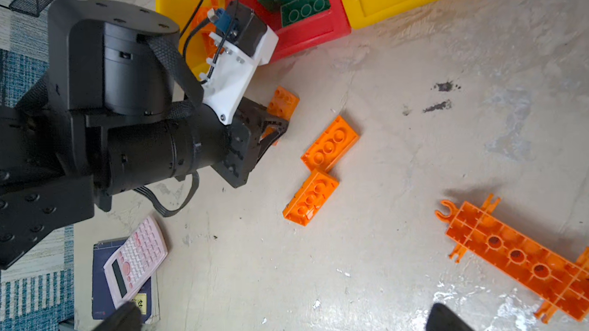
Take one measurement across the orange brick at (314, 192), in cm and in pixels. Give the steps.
Real span ~ 6.4 cm
Opposite edges: (293, 221), (327, 175)
Apparent span = sqrt((327 - 293)**2 + (221 - 175)**2) = 57 px
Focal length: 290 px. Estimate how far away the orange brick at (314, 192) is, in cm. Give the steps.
Depth = focal length * real span / apparent span = 290 * 6.4 / 57 = 32.6 cm
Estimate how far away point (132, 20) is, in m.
0.176
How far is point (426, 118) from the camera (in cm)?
28.0
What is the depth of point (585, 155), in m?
0.220
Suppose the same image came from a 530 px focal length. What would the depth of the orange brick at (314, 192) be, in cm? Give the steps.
Depth = focal length * real span / apparent span = 530 * 6.4 / 57 = 59.5 cm
